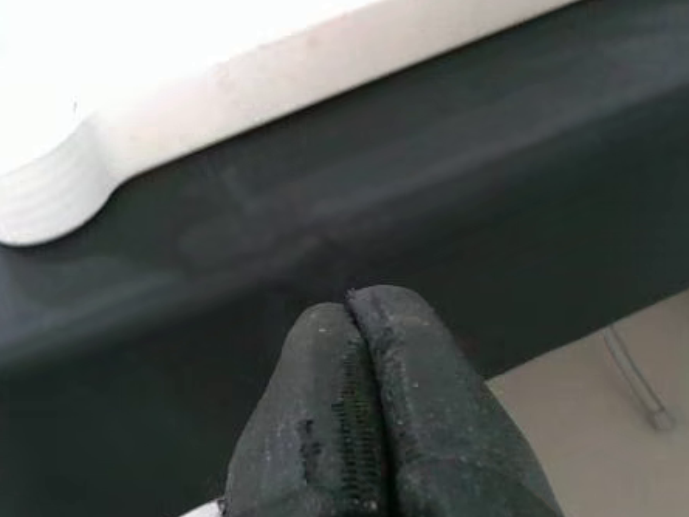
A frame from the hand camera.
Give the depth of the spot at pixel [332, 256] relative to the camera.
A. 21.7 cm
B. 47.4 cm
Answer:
A
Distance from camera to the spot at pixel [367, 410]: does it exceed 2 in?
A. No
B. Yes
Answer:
B
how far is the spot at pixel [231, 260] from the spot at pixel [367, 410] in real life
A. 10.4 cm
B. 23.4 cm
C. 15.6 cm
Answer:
C
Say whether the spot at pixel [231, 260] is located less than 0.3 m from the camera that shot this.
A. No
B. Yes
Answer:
B
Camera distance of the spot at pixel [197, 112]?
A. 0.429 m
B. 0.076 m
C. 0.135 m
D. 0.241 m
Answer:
D
